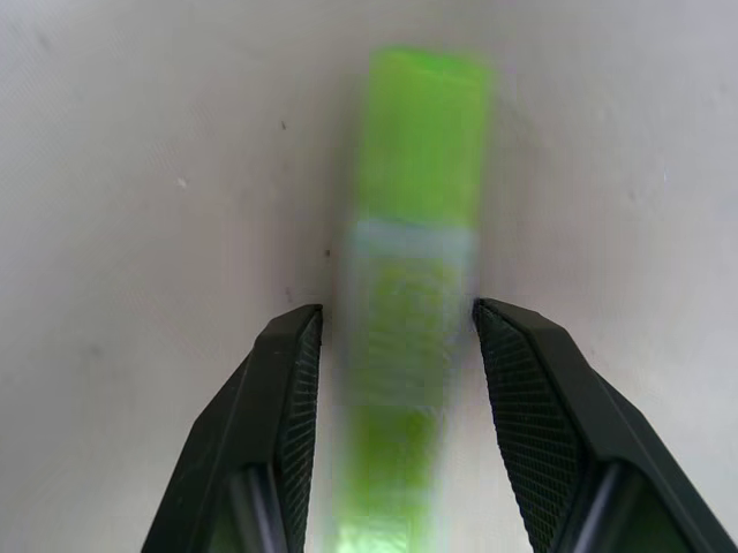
depth reading for the point at (495, 407): 8.1 centimeters
viewer distance to the point at (316, 226): 9.7 centimeters
depth reading for the point at (657, 375): 10.1 centimeters
the point at (462, 326) camera depth: 9.4 centimeters
the point at (442, 373) depth from viewpoint: 8.9 centimeters
camera range to the point at (315, 310): 8.3 centimeters
depth at the point at (165, 377): 10.2 centimeters
